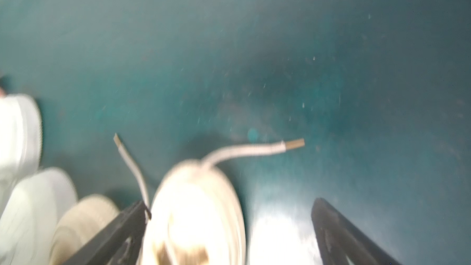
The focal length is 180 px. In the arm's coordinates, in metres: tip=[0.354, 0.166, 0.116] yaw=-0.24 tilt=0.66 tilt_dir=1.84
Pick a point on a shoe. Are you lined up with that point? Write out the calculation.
Shoe: pixel (15, 249)
Where the gripper would land, going straight down: (257, 172)
Offset right in the picture ≈ -0.310 m
Offset up in the picture ≈ -0.108 m
Picture right, in the arm's axes = (cos(yaw), sin(yaw)) = (cos(-0.24), sin(-0.24)) = (0.971, -0.238)
Picture up, in the arm's axes = (-sin(yaw), cos(yaw)) = (0.238, 0.971)
Move = offset right × picture right + offset up × picture up = -0.310 × (0.971, -0.238) + (-0.108) × (0.238, 0.971) = (-0.327, -0.031) m
Goal = tip + move = (0.354, 0.166) + (-0.327, -0.031) = (0.027, 0.135) m
Distance to move = √((-0.327)² + (-0.031)²) = 0.328 m
Lined up (within 0.02 m)? 0.328 ≥ 0.02, so no
